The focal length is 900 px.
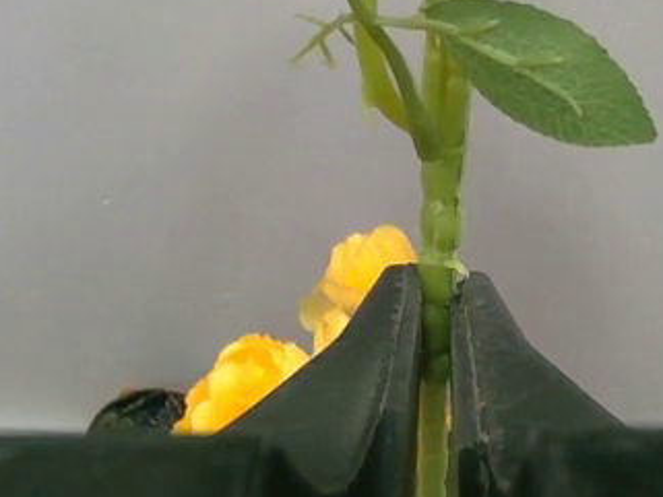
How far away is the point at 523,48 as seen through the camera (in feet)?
0.36

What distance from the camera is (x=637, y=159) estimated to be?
54.0 cm

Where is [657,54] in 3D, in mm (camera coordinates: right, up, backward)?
(191, 113, -497)

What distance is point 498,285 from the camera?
2.035 ft

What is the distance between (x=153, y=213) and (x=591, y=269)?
30.2 cm

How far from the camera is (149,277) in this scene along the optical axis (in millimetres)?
669

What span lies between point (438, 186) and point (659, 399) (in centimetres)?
58.8

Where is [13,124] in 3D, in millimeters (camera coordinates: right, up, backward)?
(-204, 82, -609)

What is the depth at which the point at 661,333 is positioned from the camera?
0.62 meters

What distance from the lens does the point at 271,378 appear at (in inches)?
7.79

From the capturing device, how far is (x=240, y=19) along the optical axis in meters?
0.54

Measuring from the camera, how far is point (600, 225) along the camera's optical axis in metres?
0.57

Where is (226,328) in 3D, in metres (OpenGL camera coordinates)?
(-0.075, -0.059, -0.687)

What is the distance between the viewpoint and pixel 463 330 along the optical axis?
0.11 metres

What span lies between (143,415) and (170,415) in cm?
2.1

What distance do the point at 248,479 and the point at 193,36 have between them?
0.54 metres
